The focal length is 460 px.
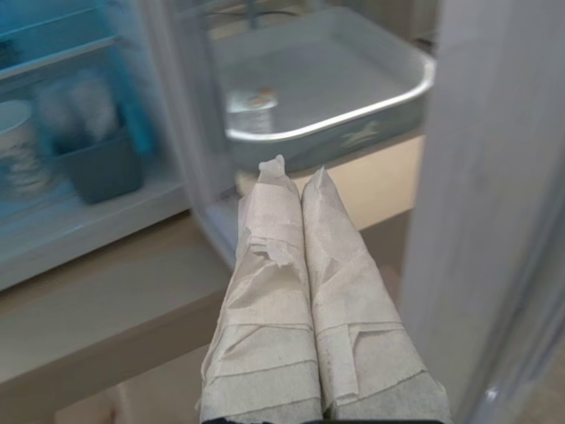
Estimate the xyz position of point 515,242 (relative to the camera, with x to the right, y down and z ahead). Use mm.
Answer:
(71, 9, 145)

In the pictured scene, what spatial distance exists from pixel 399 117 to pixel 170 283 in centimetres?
38.3

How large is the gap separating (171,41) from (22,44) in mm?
302

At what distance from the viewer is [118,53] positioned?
1.636ft

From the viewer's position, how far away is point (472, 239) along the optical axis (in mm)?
160

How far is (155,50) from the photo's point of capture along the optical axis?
1.271ft

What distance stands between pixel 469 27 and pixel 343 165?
0.509m

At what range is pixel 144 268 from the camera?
1.706 ft

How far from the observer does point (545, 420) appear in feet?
4.024

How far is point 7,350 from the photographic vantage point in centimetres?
45.2

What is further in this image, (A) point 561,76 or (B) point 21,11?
(B) point 21,11

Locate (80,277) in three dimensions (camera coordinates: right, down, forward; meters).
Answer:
(-0.231, 0.074, 0.514)

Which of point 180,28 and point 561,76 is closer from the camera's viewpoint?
point 561,76

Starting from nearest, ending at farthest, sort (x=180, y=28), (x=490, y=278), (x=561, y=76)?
(x=561, y=76)
(x=490, y=278)
(x=180, y=28)

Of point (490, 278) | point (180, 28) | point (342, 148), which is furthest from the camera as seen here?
point (342, 148)

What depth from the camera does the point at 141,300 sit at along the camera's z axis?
1.598 feet

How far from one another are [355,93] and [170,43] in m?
0.433

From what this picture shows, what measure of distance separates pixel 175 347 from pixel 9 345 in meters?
0.171

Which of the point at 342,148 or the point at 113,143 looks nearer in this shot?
the point at 113,143

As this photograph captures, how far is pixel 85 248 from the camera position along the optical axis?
51.9 centimetres

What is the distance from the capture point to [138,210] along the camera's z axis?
529mm

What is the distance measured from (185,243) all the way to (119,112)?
6.48 inches

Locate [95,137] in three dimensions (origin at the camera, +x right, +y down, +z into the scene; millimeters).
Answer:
(-195, -77, 475)
